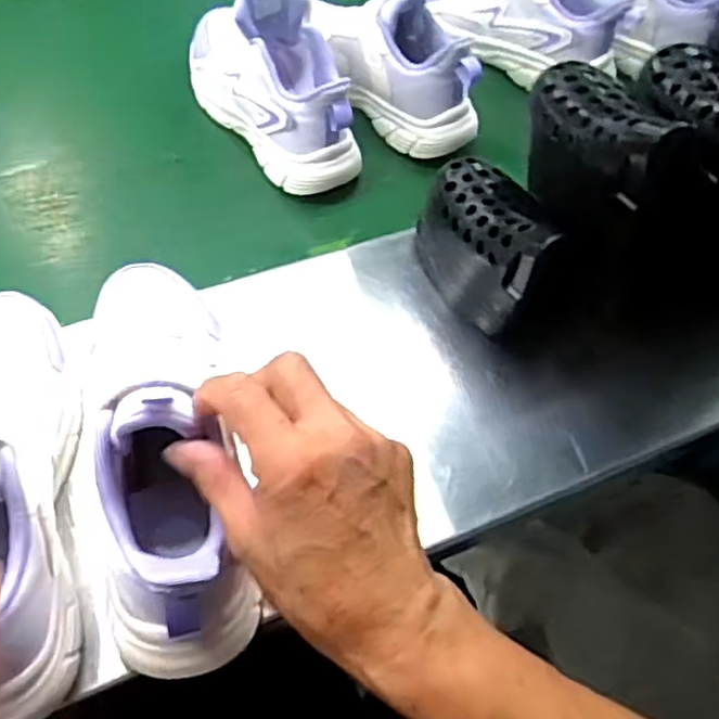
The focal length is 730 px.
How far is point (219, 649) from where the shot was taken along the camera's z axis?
1.250 feet

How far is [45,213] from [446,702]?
1.601 ft

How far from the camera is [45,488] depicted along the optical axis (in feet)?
1.30

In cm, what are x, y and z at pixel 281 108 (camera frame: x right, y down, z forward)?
(-6.5, -20.7, 59.0)

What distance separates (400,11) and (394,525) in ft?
1.56

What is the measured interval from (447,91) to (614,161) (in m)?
0.24

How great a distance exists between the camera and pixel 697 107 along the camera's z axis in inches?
18.72

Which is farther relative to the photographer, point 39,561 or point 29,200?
point 29,200

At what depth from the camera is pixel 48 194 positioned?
1.978ft

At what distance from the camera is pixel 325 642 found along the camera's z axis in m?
0.31

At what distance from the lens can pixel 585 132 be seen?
444 millimetres

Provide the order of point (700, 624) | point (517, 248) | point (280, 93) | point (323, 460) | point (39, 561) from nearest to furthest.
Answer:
1. point (323, 460)
2. point (39, 561)
3. point (517, 248)
4. point (280, 93)
5. point (700, 624)

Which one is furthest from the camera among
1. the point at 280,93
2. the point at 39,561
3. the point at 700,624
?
the point at 700,624

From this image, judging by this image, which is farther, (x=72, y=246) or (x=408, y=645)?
(x=72, y=246)

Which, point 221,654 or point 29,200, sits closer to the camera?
point 221,654

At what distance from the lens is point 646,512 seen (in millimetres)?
1127

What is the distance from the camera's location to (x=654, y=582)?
114.3 cm

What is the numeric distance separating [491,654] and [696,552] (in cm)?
92.9

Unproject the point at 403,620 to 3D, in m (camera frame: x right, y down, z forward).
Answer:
(0.016, 0.104, 0.306)

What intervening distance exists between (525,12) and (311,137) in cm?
28.4

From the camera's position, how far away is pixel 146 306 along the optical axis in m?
0.46

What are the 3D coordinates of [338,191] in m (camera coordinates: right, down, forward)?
(-0.020, -0.154, 0.660)

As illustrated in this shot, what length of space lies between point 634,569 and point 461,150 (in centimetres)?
75.0
